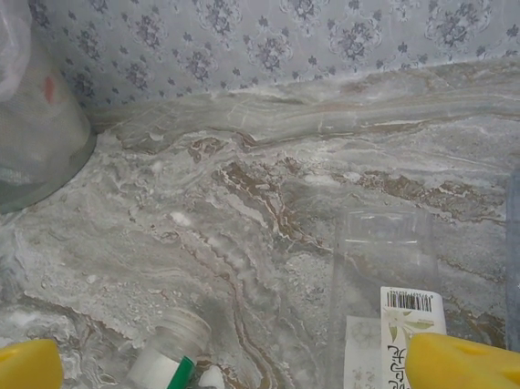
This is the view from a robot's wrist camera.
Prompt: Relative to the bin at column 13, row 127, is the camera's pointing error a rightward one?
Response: yes

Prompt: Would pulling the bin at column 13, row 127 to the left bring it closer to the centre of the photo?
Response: no

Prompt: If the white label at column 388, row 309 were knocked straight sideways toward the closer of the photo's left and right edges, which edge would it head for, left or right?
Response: right

